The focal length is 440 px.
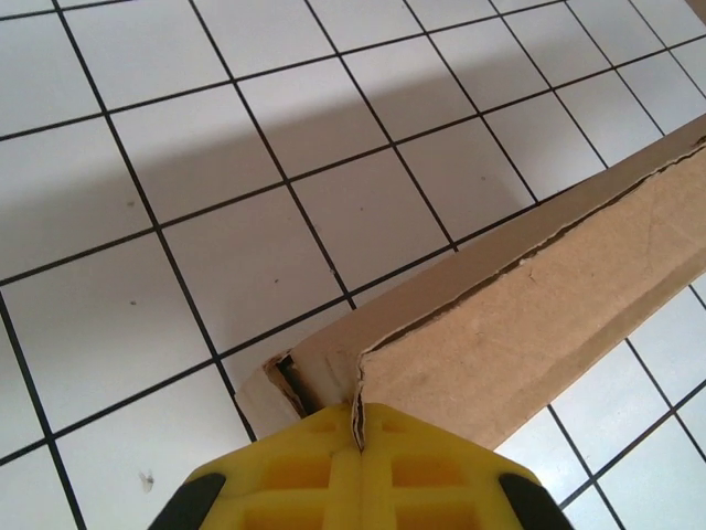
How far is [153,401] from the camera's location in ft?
0.871

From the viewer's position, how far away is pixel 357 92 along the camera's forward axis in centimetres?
38.1

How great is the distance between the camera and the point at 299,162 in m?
0.344

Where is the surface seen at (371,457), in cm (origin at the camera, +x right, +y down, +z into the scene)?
(0.3, 3.0, 6.9)

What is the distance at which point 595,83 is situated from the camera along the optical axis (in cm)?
46.1

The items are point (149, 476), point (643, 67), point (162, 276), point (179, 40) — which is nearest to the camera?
point (149, 476)

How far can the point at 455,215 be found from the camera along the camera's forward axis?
14.28 inches

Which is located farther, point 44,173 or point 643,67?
point 643,67

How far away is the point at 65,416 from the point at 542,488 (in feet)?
0.911

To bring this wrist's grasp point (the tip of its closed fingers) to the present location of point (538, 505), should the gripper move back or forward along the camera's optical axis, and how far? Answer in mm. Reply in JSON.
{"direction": "back", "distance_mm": 37}

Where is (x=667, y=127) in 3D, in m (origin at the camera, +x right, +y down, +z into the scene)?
(0.342, -0.151, 0.466)

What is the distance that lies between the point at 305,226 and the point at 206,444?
0.161 metres

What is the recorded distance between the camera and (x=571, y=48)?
47.1 centimetres

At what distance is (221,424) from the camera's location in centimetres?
27.0

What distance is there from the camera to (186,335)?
0.927ft

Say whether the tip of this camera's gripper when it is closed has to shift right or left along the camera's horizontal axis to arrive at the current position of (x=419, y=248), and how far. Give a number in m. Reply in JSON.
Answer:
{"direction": "right", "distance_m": 0.053}

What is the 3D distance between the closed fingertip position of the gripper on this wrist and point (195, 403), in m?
0.208

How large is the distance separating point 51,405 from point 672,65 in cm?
68.2

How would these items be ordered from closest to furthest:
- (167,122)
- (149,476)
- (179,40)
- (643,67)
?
(149,476) → (167,122) → (179,40) → (643,67)

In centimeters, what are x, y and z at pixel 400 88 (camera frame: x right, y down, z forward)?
(4.5, -16.2, 39.4)

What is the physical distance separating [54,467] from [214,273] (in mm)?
143

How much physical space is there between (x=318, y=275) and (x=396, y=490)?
260 millimetres

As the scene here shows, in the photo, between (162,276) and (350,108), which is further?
(350,108)

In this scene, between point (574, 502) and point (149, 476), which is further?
point (574, 502)

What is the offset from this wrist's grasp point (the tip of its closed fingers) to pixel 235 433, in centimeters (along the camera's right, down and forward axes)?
(-7.3, 6.9, 17.6)

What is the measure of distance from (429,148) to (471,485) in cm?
34.9

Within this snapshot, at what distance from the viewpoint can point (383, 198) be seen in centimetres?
35.2
